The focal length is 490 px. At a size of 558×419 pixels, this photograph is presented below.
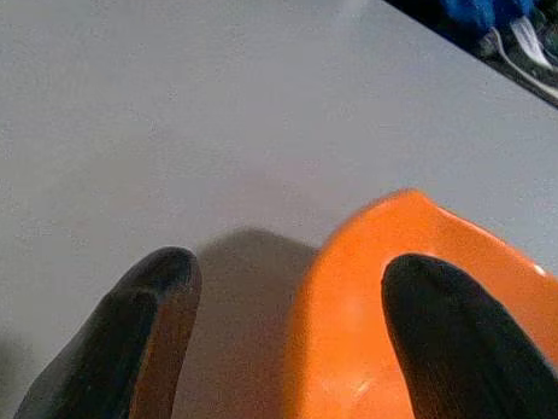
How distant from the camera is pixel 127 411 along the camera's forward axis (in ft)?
0.19

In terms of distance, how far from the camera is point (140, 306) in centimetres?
7.2

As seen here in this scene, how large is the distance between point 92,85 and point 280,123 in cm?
11.3

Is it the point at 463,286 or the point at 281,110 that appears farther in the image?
the point at 281,110

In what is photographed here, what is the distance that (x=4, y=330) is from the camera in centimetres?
14.8

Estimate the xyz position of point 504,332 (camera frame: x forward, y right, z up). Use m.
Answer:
(0.072, 0.033, -0.018)

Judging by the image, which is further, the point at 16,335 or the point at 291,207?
the point at 291,207

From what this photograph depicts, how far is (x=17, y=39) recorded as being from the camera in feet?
0.81

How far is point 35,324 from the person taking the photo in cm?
15.4

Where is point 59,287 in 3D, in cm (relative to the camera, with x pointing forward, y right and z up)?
(16.7, -7.7, -2.7)

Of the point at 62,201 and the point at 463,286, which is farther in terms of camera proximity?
the point at 62,201

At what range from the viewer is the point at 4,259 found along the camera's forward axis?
16.4 centimetres

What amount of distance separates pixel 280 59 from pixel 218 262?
207 millimetres

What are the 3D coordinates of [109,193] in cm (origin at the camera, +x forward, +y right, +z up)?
(20.7, -7.3, 0.7)

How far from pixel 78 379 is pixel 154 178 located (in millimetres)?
173

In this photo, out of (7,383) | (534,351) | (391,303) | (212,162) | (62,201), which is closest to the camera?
(534,351)

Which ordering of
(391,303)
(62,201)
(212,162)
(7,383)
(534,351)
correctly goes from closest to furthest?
1. (534,351)
2. (391,303)
3. (7,383)
4. (62,201)
5. (212,162)

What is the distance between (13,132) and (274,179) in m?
0.13

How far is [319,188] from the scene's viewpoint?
28.0cm

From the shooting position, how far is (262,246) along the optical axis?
0.746 ft

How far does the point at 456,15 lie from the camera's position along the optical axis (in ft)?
2.02

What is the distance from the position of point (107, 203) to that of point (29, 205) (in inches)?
1.22

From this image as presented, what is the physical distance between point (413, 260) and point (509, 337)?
3.0 centimetres
